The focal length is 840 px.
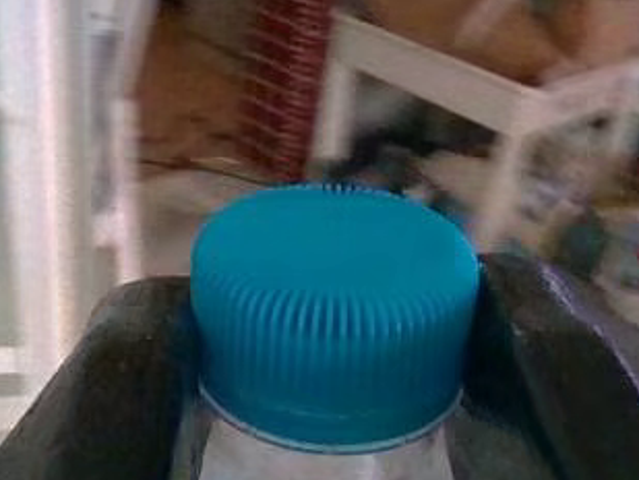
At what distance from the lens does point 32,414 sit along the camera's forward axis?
6.9cm

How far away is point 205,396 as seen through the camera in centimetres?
8.3

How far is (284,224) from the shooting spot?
9.3 cm

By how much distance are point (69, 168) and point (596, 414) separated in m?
0.597

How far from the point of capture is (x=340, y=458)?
0.085 meters

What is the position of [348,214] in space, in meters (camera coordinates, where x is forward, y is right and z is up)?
(0.096, 0.003, 0.003)

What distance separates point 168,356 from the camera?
7.3 cm

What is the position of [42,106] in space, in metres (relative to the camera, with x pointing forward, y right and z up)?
(0.565, -0.191, 0.092)

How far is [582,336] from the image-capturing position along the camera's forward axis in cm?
7.6

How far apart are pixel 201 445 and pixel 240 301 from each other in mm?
16

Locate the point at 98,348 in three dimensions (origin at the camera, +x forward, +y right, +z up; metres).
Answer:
(0.073, -0.020, -0.010)

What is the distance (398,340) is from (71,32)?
558 mm

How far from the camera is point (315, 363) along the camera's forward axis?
7.7 centimetres

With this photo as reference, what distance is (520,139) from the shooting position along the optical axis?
1.423 m

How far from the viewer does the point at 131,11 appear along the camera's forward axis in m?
0.821
